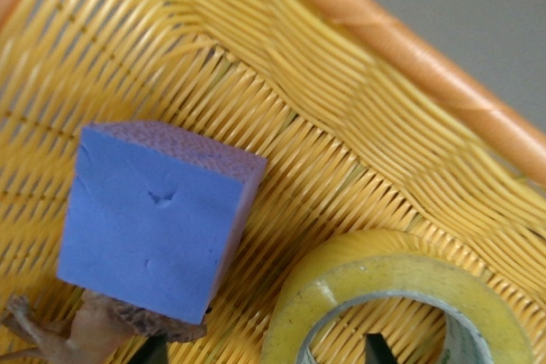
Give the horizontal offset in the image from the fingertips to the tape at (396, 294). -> For the tape at (396, 294): 51 mm right.
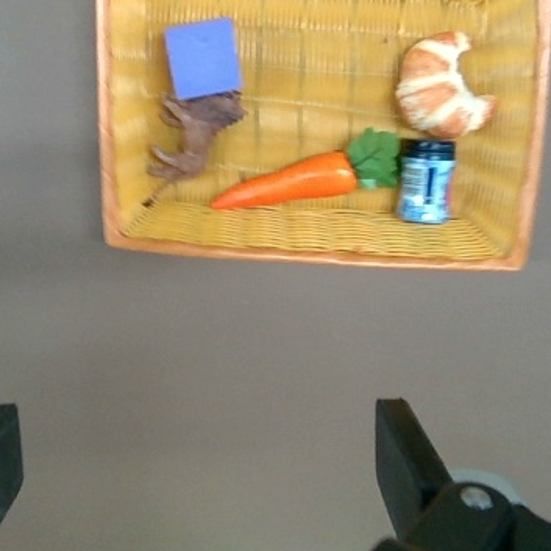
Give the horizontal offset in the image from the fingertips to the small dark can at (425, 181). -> For the small dark can at (425, 181): 186 mm right.
